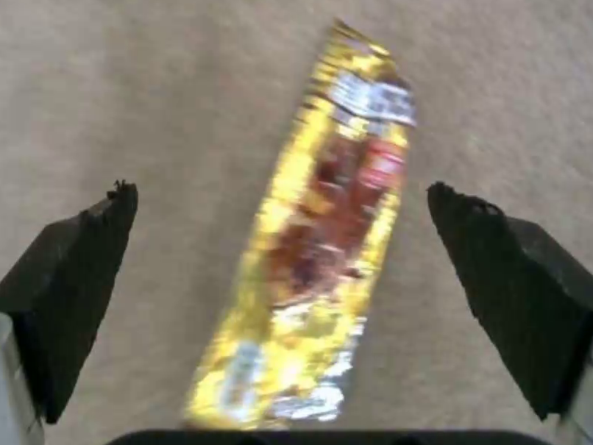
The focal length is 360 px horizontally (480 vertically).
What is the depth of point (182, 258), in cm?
20.3
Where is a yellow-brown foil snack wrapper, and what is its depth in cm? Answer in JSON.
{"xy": [275, 367], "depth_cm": 18.6}
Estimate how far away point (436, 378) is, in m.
0.198
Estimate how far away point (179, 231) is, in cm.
20.4
